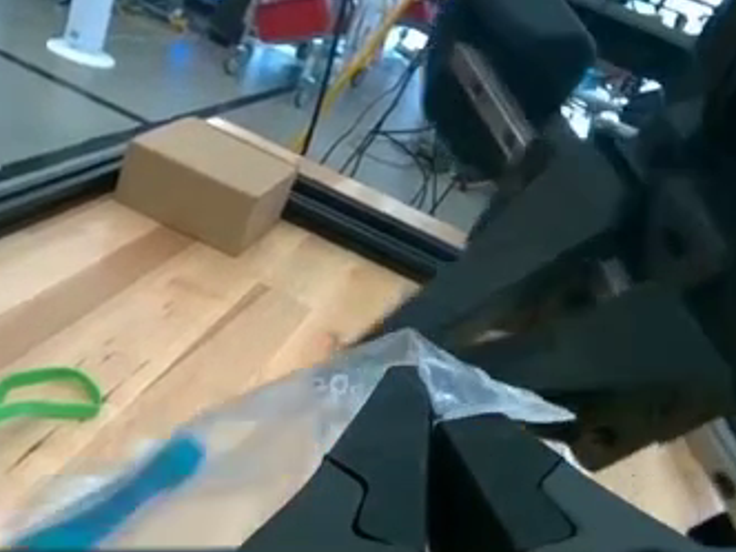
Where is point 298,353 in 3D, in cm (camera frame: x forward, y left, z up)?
(45.5, 4.5, -4.9)

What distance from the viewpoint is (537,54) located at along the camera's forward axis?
0.610 feet

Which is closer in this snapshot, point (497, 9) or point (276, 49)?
point (497, 9)

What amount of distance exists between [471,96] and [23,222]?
35.4 centimetres

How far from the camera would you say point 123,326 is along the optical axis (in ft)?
1.338

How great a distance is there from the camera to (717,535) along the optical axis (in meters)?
0.178

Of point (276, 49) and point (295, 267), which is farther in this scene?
point (276, 49)

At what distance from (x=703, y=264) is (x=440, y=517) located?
10.2 cm

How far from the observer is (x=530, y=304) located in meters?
0.171

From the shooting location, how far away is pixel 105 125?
2.604 m

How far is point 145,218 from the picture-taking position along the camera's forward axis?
530 mm

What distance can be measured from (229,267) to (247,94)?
3236 millimetres

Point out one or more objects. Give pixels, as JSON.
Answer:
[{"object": "green band", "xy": [36, 400]}]

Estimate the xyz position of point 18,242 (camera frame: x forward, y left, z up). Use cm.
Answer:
(44.1, 21.7, 2.1)

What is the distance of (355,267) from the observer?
0.595 meters

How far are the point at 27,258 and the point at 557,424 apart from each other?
0.362 metres

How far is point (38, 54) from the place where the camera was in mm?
2965
